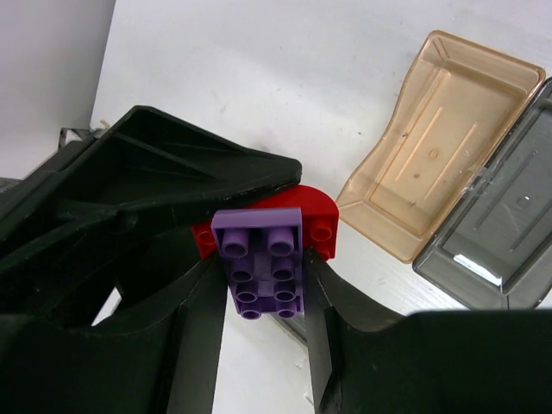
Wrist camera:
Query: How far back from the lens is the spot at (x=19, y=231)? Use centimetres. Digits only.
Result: 9.8
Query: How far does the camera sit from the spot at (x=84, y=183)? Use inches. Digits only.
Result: 4.9
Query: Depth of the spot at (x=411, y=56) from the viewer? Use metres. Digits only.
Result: 0.306
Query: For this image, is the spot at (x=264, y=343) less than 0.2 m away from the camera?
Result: no
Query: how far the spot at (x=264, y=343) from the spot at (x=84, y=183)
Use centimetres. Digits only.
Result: 37.6
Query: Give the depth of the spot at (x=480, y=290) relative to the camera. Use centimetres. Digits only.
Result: 30.0
